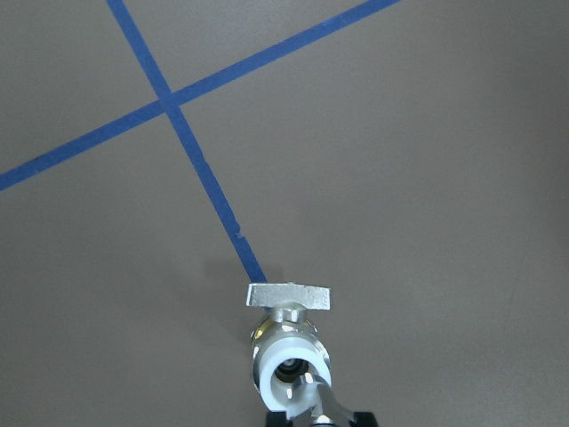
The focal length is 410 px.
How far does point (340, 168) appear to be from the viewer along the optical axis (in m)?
0.287

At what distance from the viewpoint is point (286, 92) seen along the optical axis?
286mm

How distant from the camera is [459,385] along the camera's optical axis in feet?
0.942

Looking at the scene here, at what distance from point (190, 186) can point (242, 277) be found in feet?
0.234

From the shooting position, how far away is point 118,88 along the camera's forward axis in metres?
0.277

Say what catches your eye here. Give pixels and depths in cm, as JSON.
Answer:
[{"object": "pipe", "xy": [314, 392], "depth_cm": 16.5}]

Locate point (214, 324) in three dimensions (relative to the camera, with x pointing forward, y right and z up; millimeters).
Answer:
(276, -47, -75)

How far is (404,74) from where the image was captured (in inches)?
11.55

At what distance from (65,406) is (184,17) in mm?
272

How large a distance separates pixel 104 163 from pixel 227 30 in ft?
0.406

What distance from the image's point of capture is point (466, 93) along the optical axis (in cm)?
29.6

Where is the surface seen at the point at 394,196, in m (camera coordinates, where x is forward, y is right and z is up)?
(0.289, 0.077, 0.011)

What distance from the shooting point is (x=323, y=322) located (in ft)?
0.924

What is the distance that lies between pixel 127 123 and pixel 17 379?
0.596ft

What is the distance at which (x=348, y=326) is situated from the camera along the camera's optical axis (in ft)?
0.928

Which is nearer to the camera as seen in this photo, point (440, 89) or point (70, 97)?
point (70, 97)

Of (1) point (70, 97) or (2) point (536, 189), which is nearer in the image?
(1) point (70, 97)
